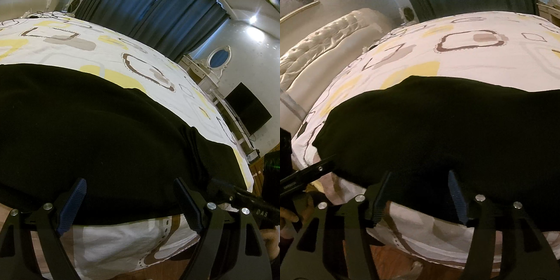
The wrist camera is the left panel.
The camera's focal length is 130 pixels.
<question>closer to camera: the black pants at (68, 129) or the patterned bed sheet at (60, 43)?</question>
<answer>The black pants is closer.</answer>
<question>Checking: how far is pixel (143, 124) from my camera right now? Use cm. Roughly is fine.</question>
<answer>About 20 cm.</answer>
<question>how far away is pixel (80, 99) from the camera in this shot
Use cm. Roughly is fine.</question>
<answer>Its depth is about 16 cm.</answer>
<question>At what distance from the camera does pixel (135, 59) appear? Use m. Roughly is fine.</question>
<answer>I'd estimate 0.51 m.</answer>
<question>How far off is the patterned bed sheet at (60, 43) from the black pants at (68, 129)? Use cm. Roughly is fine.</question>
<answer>About 37 cm apart.</answer>
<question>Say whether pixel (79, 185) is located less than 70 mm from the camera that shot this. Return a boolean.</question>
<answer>False</answer>
